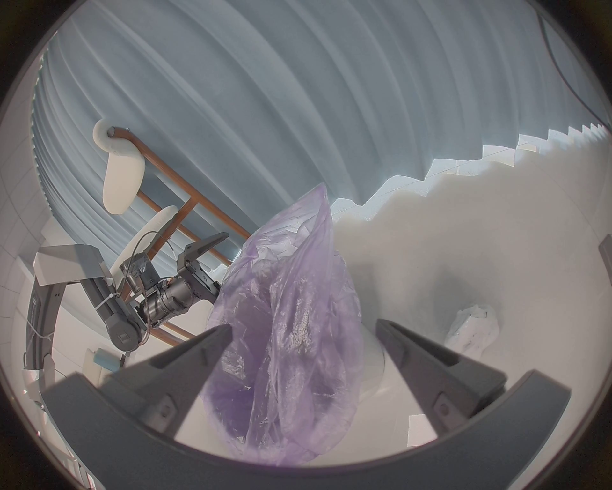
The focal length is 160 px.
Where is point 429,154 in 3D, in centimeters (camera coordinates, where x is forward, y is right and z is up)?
(41.3, 40.5, 29.6)

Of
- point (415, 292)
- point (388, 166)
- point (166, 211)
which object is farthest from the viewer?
point (388, 166)

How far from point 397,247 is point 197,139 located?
0.676m

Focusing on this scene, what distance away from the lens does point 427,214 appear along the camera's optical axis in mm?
371

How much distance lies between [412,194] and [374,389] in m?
0.513

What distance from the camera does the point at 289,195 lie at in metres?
0.525

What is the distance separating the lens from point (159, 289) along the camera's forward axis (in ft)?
0.729

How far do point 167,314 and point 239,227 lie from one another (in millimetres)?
369

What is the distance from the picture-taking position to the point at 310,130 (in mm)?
392

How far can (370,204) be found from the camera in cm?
52.7

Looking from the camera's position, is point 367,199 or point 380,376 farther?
point 367,199

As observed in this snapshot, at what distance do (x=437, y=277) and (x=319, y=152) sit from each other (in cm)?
45.2

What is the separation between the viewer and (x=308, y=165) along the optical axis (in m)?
0.508

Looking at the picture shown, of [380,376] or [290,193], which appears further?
[290,193]

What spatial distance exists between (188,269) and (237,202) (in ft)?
1.292

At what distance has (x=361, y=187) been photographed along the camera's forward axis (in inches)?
19.05

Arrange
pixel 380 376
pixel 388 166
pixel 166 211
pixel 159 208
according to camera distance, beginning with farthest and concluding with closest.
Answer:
pixel 159 208 > pixel 388 166 > pixel 166 211 > pixel 380 376

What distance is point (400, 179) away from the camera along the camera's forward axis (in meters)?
0.499

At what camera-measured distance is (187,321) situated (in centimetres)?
80.6

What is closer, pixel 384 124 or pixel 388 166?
pixel 384 124

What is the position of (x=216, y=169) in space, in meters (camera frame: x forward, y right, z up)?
(0.481, -0.298, 0.254)

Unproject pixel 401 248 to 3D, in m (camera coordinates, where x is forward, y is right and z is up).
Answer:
(0.372, 0.238, -0.008)

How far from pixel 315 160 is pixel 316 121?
160mm
